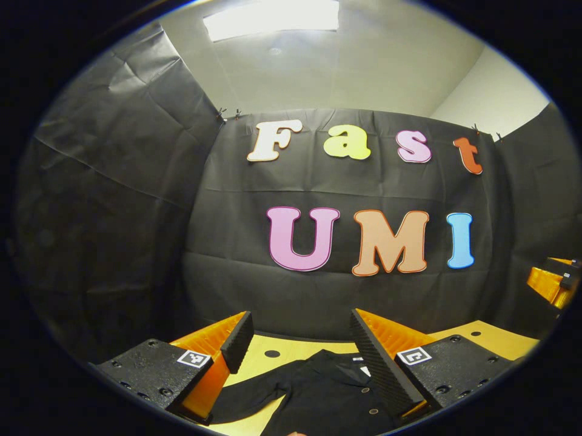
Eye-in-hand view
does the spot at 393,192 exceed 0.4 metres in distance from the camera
Yes.
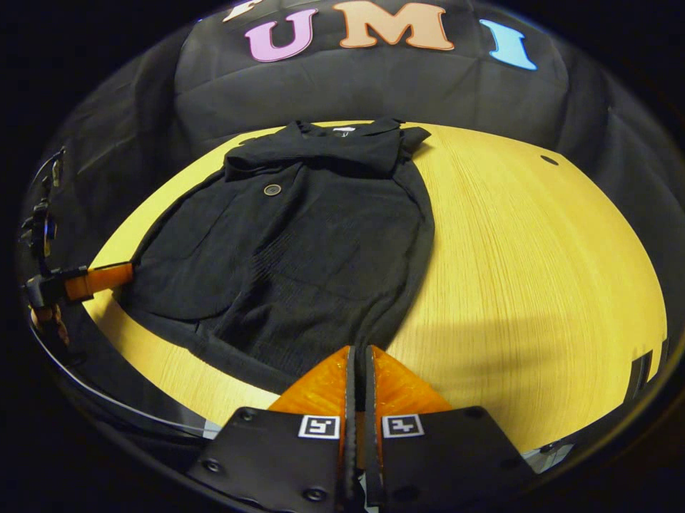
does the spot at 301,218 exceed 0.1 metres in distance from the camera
Yes.
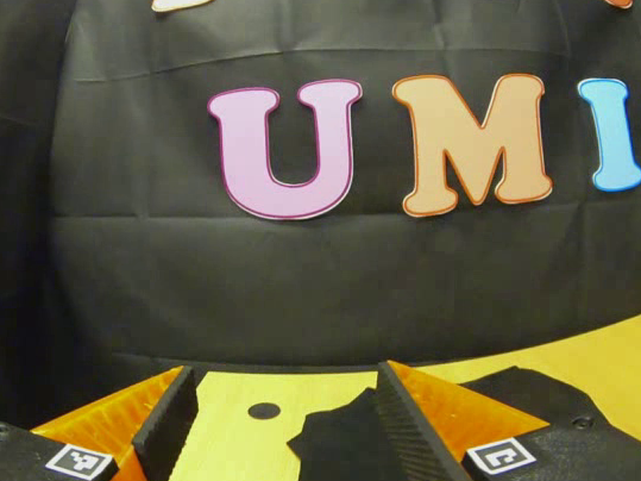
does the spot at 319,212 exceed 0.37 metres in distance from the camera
Yes.
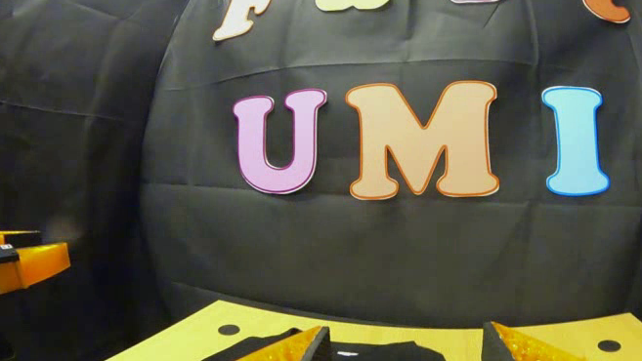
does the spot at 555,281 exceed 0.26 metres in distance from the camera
Yes.
